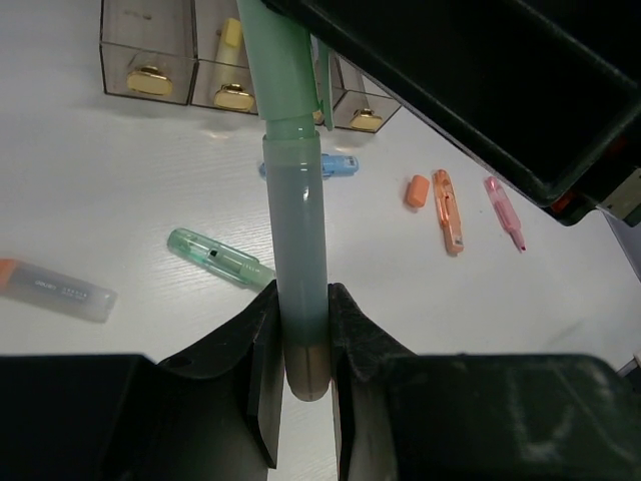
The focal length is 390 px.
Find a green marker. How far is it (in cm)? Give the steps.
Pixel: (210, 255)
Edge pixels: (215, 273), (227, 245)
Apparent span = sqrt((227 - 215)^2 + (273 - 245)^2) = 30 px
Real span: about 2.8 cm
Depth = focal length * real span / apparent span = 390 * 2.8 / 30 = 36.4 cm
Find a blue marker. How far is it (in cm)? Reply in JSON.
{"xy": [342, 165], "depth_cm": 45.5}
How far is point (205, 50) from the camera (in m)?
0.440
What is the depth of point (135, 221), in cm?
34.8
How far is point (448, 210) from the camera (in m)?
0.508
